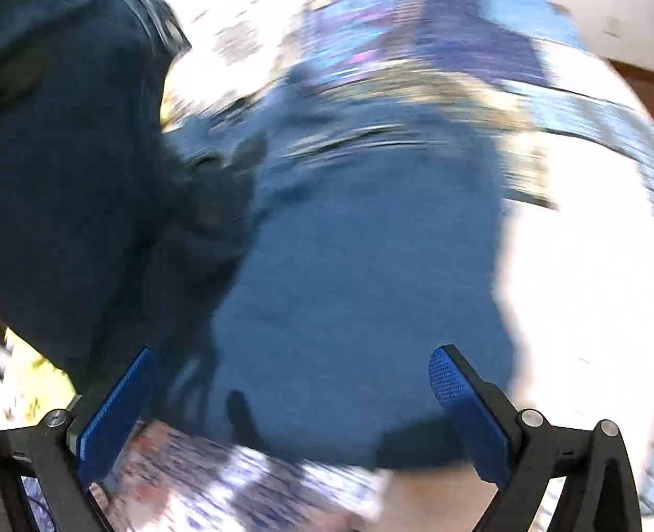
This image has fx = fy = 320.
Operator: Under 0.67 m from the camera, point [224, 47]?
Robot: yes
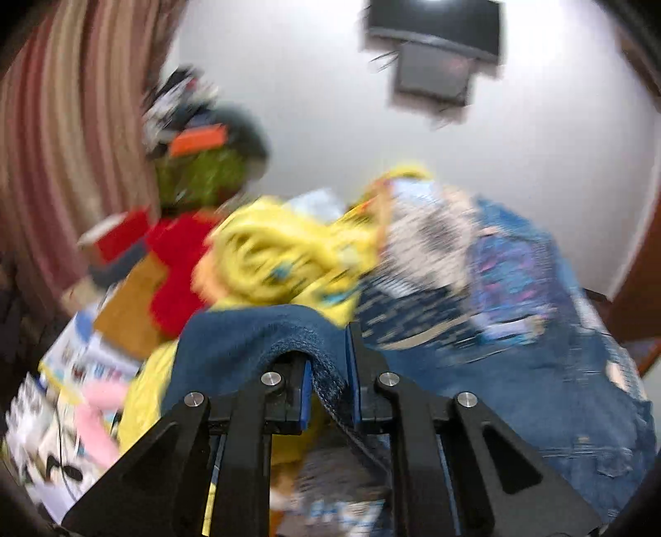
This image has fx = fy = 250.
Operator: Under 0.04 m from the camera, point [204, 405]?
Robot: no
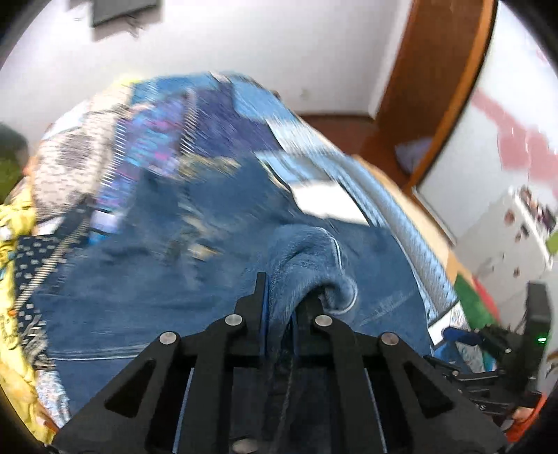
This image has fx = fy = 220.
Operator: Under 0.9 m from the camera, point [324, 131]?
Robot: no
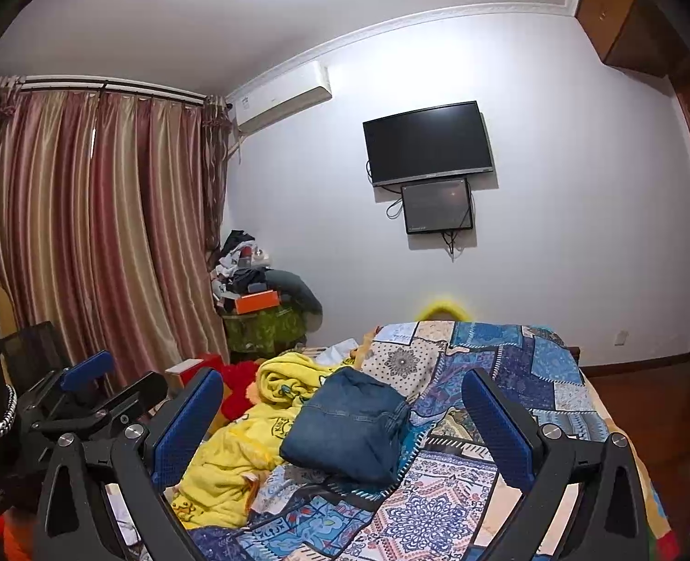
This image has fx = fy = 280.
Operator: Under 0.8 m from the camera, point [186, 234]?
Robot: no
